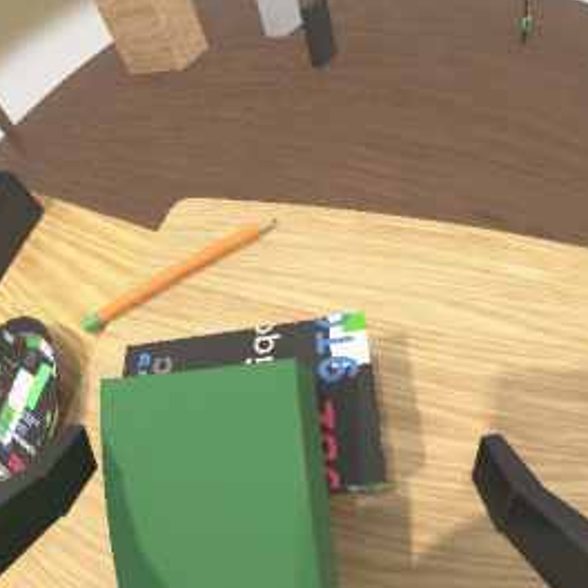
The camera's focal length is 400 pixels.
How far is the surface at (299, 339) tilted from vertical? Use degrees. 90°
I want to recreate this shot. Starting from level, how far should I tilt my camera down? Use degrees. 56°
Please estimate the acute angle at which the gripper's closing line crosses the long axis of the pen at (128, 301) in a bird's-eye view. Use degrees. 27°
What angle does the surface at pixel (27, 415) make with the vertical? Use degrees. 90°
